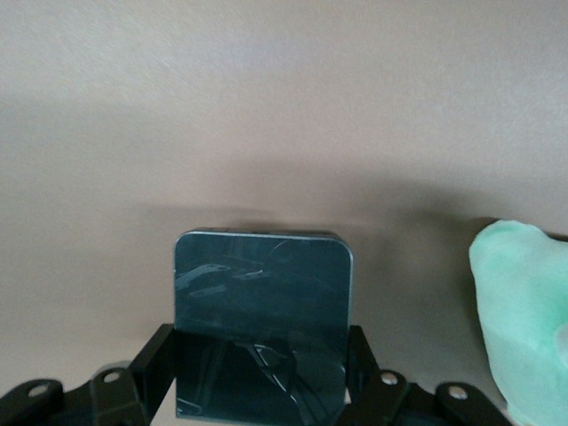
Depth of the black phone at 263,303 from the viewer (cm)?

In this image, the depth of the black phone at 263,303 is roughly 14.1 centimeters.

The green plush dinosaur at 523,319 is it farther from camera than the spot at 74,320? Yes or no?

no

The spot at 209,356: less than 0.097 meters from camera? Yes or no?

no

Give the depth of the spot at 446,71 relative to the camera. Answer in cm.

From where the picture was taken, the spot at 446,71 is about 17.5 centimeters away.

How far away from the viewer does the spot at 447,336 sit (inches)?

In this image, the depth of the spot at 447,336 is roughly 8.5 inches.

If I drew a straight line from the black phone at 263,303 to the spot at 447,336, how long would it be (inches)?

A straight line from the black phone at 263,303 to the spot at 447,336 would be 5.5 inches long.

